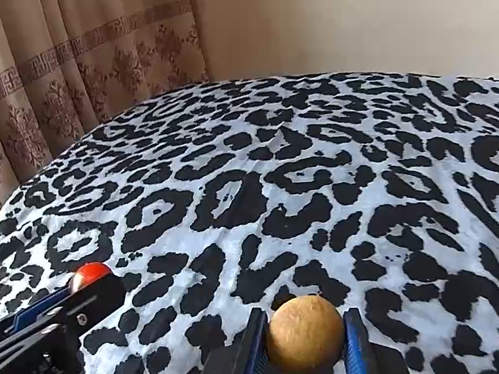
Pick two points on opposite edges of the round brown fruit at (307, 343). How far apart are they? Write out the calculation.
Real size ≈ 2.5 cm
Edge pixels: (287, 301), (320, 368)
Size in the image = sqrt((320 - 287)^2 + (368 - 301)^2) = 75 px
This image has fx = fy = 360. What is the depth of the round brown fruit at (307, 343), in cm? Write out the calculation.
Distance = focal length * real size / size in the image = 360 * 2.5 / 75 = 12.0 cm
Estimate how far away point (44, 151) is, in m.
0.570
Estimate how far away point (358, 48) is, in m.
0.906
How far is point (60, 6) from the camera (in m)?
0.571
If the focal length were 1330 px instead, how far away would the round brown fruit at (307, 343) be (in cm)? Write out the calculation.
Distance = focal length * real size / size in the image = 1330 * 2.5 / 75 = 44.3 cm
